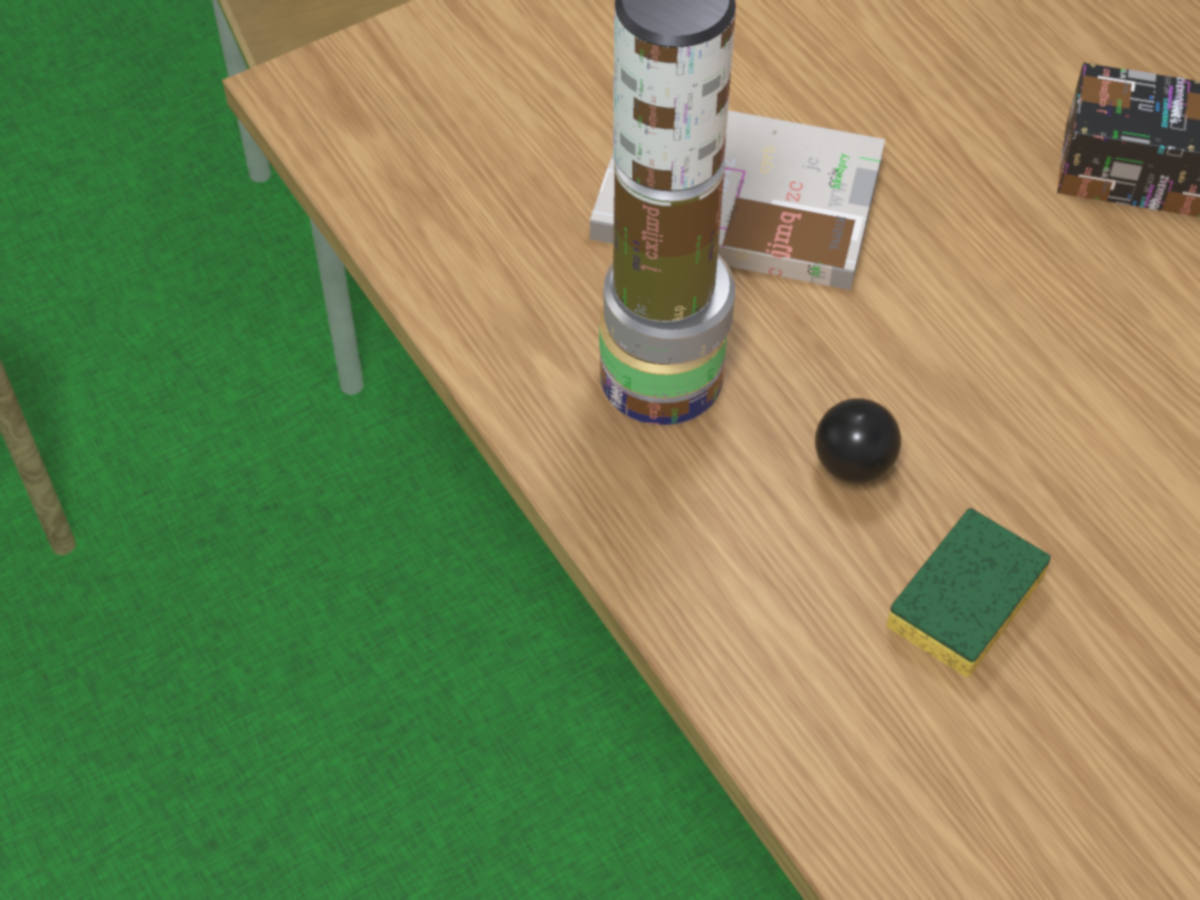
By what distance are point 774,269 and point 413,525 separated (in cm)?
97.9

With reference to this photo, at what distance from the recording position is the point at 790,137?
1.45m

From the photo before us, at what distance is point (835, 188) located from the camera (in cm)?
141.9

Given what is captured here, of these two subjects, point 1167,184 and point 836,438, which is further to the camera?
point 1167,184

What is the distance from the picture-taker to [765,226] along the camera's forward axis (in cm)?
139.8

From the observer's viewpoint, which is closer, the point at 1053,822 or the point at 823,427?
the point at 1053,822

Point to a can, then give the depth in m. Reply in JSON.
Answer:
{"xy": [671, 89], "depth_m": 1.067}

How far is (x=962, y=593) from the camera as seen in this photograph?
3.996 feet

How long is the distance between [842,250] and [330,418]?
1.11 m

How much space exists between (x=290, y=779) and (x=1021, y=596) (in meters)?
1.10

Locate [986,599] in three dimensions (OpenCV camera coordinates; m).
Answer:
(0.241, 0.093, 1.216)

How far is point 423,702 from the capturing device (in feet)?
7.06

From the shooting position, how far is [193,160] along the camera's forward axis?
261.5 centimetres

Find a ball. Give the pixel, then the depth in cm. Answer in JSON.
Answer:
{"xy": [858, 441], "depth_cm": 125.3}

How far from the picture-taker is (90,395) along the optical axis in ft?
7.85

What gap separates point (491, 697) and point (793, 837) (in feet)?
3.38

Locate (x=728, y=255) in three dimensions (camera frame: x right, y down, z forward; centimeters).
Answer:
(9.2, -13.9, 139.4)

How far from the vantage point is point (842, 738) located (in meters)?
1.19

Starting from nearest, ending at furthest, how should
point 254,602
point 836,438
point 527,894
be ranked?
point 836,438
point 527,894
point 254,602
